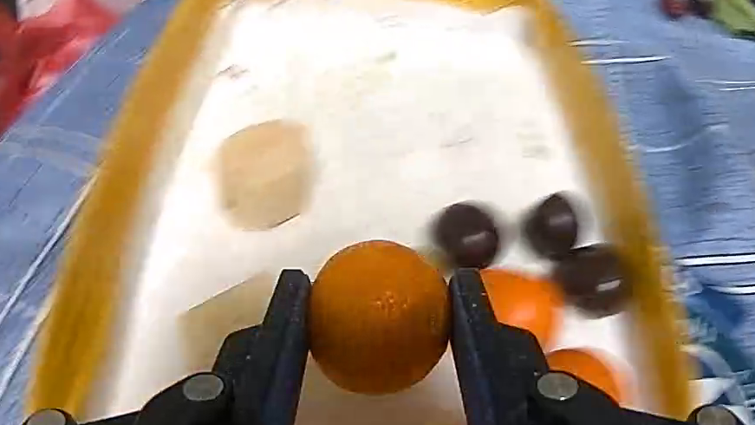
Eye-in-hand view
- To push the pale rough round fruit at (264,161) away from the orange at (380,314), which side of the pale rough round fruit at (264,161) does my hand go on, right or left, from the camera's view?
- right
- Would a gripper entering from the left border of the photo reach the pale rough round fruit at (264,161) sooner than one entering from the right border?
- yes
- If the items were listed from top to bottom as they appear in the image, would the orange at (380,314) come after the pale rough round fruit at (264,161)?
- yes
